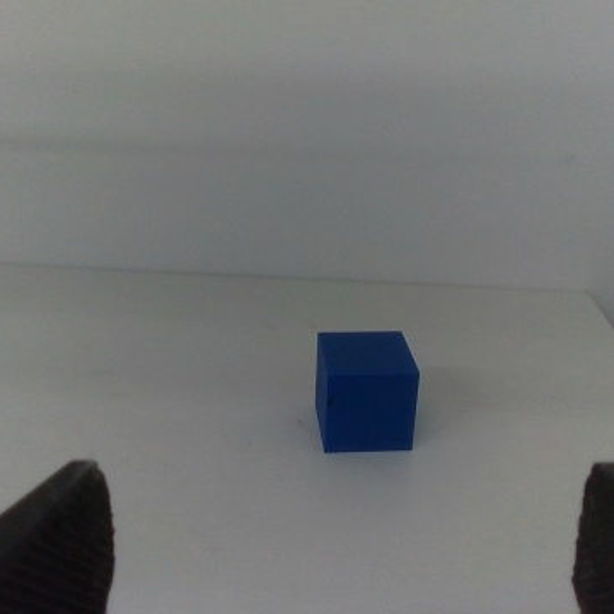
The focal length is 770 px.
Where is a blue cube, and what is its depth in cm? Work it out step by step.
Position in the image: (364, 391)
Opposite edges: (367, 331), (367, 451)
Size in pixels = 451 - 331 = 120 px
Real size ≈ 6.8 cm
Depth = focal length × real size / size in pixels = 770 × 6.8 / 120 = 43.6 cm
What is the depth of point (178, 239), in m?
0.664
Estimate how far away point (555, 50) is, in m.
0.579
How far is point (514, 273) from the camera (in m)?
0.655
